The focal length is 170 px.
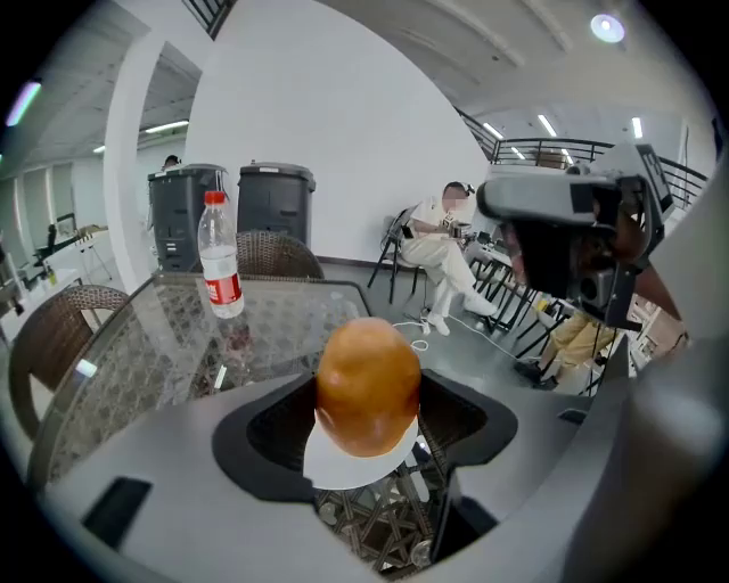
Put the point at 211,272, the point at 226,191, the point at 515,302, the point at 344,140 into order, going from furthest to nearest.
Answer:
the point at 515,302 > the point at 344,140 > the point at 226,191 > the point at 211,272

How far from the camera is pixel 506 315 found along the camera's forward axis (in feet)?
6.170

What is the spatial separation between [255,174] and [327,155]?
88.1cm

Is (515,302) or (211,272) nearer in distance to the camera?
(211,272)

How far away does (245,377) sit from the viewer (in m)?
0.211

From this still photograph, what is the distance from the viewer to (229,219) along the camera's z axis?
22.1 cm

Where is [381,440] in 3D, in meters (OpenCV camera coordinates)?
(0.008, 0.072, 0.068)

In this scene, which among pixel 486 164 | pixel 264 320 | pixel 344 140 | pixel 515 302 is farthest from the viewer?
pixel 515 302

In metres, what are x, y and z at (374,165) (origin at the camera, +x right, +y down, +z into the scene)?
(0.103, -1.358, 1.619)

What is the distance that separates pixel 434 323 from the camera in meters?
1.449

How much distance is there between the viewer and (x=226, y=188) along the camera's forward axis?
1154 mm

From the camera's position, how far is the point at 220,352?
22.3 centimetres

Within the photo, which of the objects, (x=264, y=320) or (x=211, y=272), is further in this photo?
(x=264, y=320)

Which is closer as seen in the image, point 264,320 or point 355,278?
point 264,320

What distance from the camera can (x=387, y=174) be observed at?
171.1 centimetres

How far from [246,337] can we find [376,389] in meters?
0.295

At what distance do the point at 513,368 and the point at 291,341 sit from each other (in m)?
1.834

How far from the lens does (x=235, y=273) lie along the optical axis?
0.836 ft

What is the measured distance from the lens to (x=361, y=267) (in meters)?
2.207

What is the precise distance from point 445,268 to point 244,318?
4.407ft

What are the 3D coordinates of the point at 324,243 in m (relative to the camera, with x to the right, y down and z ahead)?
(-0.468, -0.555, 1.919)

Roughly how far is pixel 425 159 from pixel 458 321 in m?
1.912

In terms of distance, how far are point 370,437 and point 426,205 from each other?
1.457 meters
